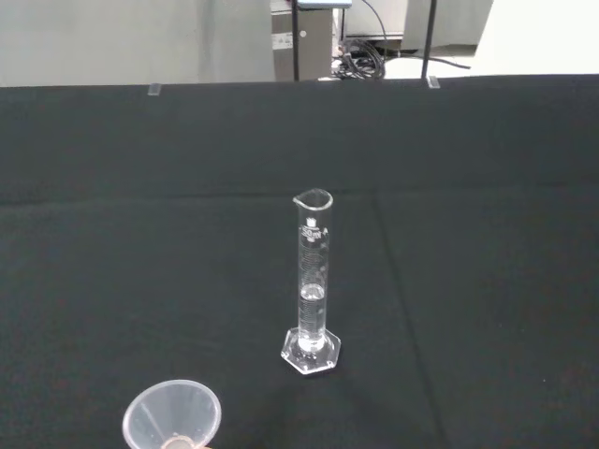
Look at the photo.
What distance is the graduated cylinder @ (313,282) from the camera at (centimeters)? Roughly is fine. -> It's roughly 51 centimeters from the lens.
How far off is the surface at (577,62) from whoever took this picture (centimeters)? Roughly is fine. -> The surface at (577,62) sits about 134 centimeters away.
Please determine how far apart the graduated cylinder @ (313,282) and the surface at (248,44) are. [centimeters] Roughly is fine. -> approx 168 centimeters
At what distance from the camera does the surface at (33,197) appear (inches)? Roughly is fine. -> Close to 31 inches.
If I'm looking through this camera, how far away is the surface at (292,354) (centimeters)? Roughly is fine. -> 58 centimeters.
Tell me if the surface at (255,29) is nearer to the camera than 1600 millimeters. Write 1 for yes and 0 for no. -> 0
